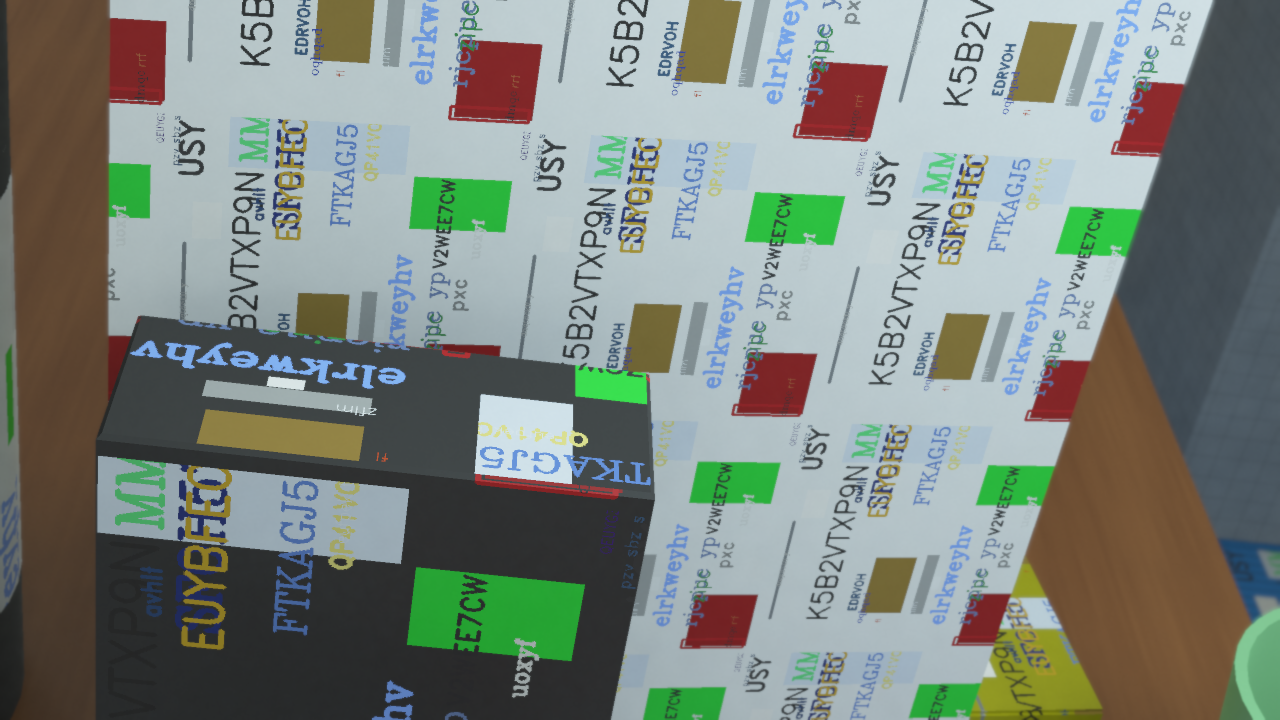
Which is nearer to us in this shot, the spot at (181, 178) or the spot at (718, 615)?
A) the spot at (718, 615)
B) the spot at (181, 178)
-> B)
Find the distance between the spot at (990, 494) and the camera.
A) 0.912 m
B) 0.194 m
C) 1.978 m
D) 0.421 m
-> D)
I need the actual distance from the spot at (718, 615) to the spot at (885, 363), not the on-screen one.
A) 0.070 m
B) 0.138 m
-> A)
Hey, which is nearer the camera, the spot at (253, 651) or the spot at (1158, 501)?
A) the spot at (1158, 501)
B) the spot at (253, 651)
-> B)
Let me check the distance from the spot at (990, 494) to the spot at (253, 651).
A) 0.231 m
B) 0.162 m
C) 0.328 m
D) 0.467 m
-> B)
